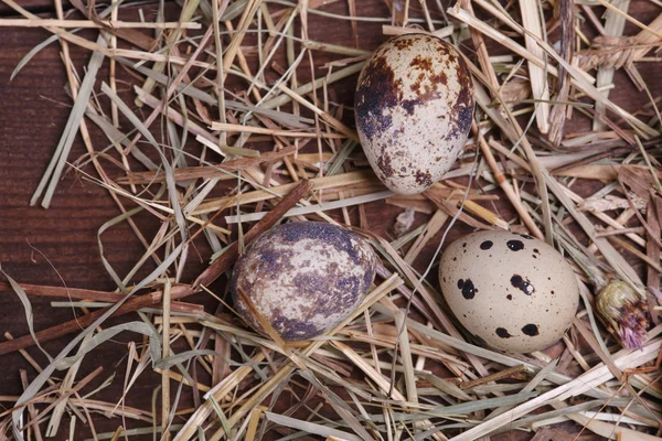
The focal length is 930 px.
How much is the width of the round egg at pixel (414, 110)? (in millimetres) 25
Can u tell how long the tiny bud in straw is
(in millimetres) 16
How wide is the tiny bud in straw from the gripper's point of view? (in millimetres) 9
